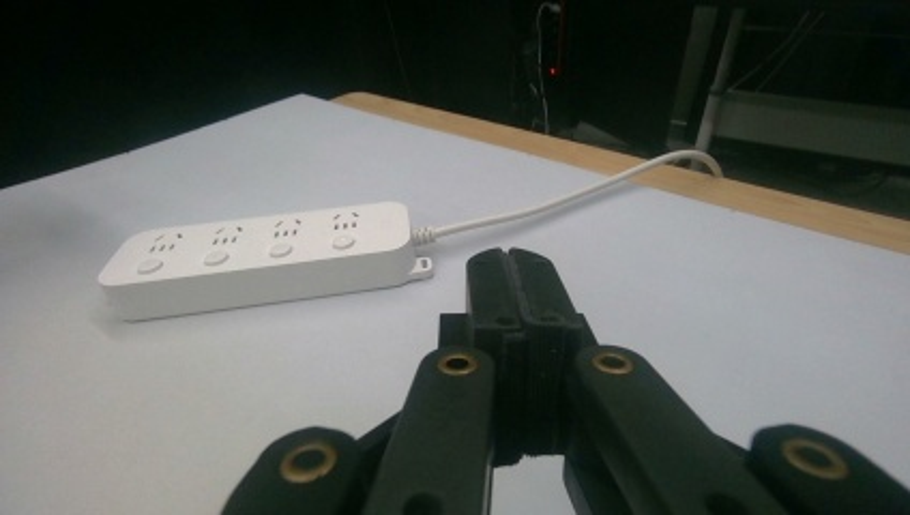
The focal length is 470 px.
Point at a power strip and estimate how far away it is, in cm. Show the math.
Position in the image: (192, 269)
Opposite edges: (99, 280), (410, 241)
Size in pixels = √((410 − 99)² + (280 − 241)²) = 313 px
Actual size ≈ 19.9 cm
Distance = focal length × actual size / size in pixels = 470 × 19.9 / 313 = 29.9 cm
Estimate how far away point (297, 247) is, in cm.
32.0
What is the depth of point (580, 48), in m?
2.110
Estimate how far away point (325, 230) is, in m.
0.338
